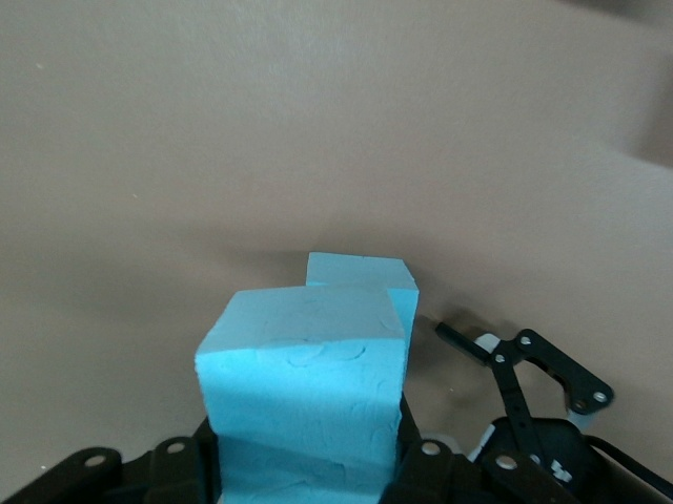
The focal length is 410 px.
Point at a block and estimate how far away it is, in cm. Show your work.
Pixel: (300, 364)
Opposite edges: (204, 394), (400, 394)
Size in the image = 400 − 204 = 196 px
Real size ≈ 5.8 cm
Depth = focal length × real size ÷ size in the image = 410 × 5.8 ÷ 196 = 12.1 cm
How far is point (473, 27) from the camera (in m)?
0.236
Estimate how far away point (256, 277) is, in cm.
27.8
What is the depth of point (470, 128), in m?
0.252
